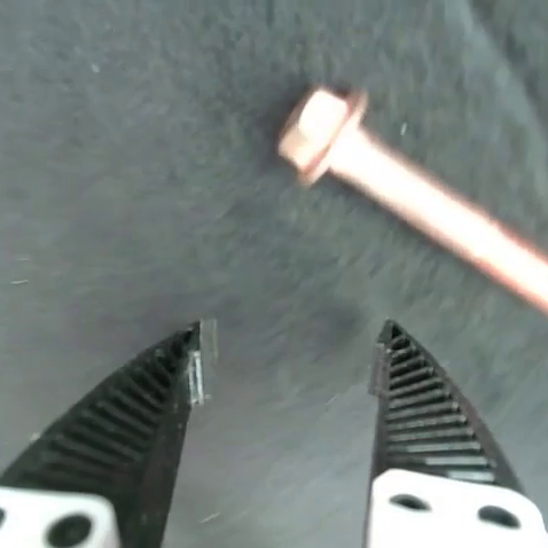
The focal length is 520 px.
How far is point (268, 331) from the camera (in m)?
0.145
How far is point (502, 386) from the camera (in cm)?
13.3
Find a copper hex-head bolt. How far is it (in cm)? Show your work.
Pixel: (325, 138)
Edge pixels: (297, 108), (525, 300)
Size in pixels = √((525 - 297)² + (300 - 108)²) = 298 px
True size ≈ 6.8 cm
Depth = focal length · true size / size in pixels = 520 · 6.8 / 298 = 11.9 cm
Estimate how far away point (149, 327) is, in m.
0.158
